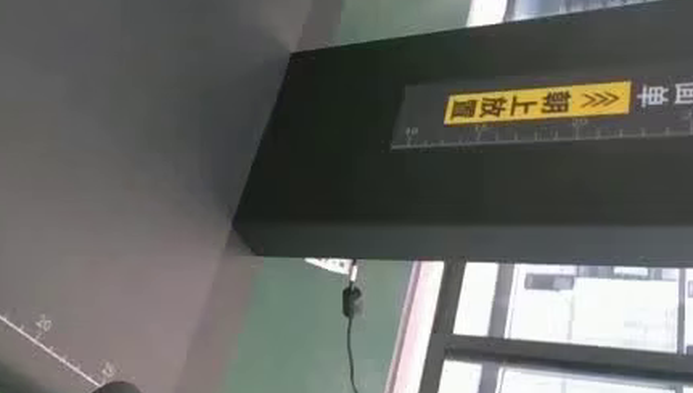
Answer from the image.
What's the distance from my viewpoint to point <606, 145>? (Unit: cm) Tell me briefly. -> From the lens, point <606, 145> is about 37.7 centimeters away.
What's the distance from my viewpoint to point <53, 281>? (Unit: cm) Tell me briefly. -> From the lens, point <53, 281> is about 30.7 centimeters away.
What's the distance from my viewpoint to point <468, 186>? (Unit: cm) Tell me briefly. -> From the lens, point <468, 186> is about 39.3 centimeters away.
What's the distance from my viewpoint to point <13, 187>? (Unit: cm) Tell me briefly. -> From the lens, point <13, 187> is about 28.7 centimeters away.
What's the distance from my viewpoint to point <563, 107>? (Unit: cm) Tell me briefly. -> From the lens, point <563, 107> is about 39.9 centimeters away.
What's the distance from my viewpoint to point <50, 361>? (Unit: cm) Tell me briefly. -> From the lens, point <50, 361> is about 30.5 centimeters away.
